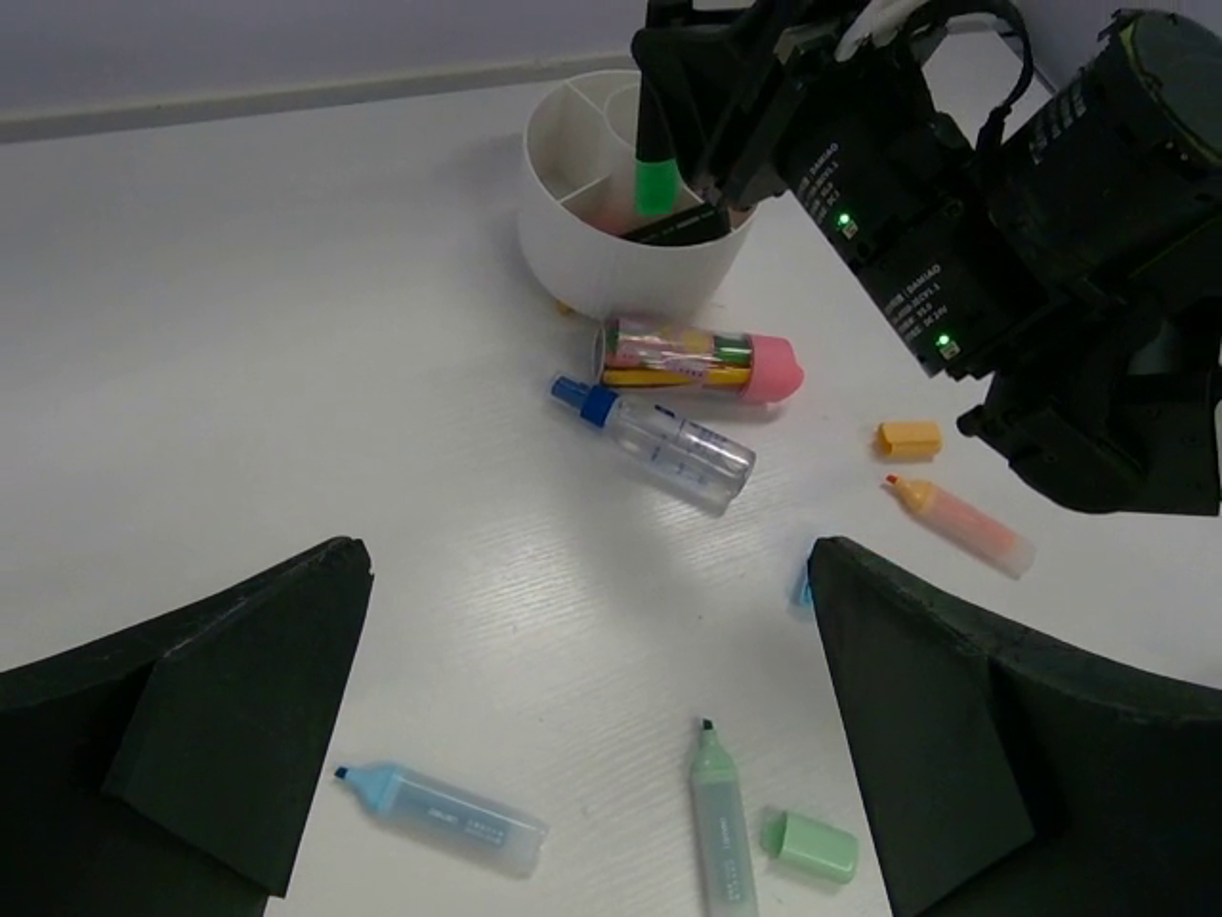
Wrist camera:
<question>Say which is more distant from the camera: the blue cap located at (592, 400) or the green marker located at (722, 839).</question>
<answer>The blue cap.</answer>
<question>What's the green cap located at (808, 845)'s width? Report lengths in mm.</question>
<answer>23 mm.</answer>
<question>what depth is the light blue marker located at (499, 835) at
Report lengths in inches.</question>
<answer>13.6 in.</answer>
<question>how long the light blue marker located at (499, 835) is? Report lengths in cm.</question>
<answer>10.3 cm.</answer>
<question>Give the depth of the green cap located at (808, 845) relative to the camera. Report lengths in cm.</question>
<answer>36.2 cm.</answer>
